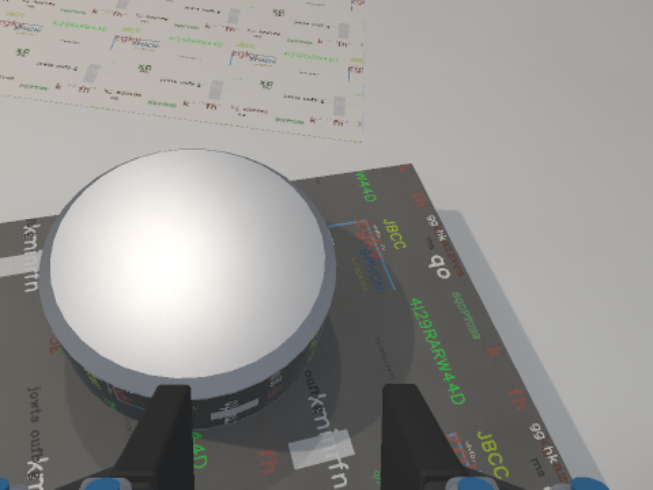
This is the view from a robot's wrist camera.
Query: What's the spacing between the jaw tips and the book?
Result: 92 millimetres, roughly.
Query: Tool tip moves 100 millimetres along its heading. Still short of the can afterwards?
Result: Nope
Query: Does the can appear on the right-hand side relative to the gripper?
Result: Nope
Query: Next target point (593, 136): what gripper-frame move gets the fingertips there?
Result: The move is 164 millimetres to the right, 65 millimetres up and 200 millimetres forward.
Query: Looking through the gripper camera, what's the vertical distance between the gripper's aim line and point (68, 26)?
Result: 126 millimetres up in the tool frame.
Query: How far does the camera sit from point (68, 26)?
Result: Its depth is about 314 millimetres.
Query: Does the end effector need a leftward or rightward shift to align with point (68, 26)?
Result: Confirmed: left.
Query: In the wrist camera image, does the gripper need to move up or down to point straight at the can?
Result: Move up in the image.
